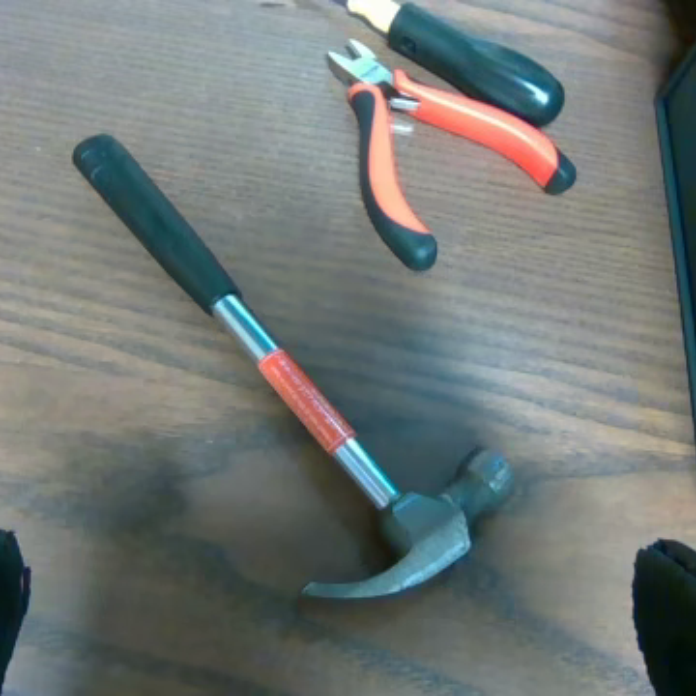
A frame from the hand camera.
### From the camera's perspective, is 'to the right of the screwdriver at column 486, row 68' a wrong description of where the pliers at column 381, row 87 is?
yes

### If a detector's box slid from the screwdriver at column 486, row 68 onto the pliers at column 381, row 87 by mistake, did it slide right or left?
left

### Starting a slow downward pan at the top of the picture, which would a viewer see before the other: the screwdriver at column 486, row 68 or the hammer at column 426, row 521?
the screwdriver

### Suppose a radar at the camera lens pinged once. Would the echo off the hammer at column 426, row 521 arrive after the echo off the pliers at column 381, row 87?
no

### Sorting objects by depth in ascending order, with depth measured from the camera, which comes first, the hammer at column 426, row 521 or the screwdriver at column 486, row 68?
the hammer

